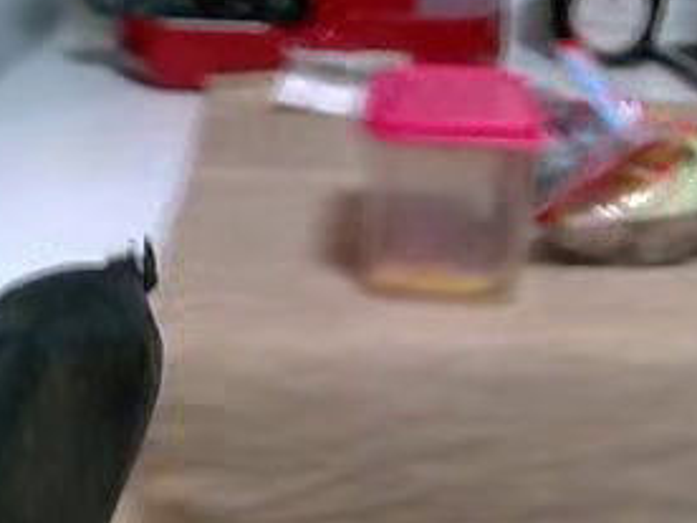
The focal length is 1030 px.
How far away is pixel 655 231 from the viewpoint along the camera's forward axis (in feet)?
1.267

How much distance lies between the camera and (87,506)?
8.6 cm

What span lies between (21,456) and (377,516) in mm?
298

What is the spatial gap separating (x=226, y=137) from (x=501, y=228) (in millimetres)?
220

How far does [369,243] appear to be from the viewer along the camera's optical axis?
37.4cm

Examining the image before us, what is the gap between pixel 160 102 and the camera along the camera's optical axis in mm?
608

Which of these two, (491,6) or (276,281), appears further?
(491,6)

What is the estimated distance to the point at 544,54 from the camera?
2.620 feet

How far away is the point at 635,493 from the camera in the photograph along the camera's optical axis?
357 millimetres

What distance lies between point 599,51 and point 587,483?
1.595 feet

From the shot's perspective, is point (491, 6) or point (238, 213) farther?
point (491, 6)

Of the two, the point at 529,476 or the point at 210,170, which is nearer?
the point at 529,476

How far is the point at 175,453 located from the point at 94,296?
0.263 m

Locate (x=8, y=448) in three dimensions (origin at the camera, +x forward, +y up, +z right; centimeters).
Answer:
(6.8, -1.2, -2.2)

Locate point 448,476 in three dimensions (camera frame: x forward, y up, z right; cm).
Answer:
(35.1, -7.3, 3.4)

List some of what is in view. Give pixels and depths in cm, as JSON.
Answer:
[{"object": "container", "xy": [448, 175], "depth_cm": 35.3}]

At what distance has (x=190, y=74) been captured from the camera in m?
0.641

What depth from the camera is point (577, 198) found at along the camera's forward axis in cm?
38.8
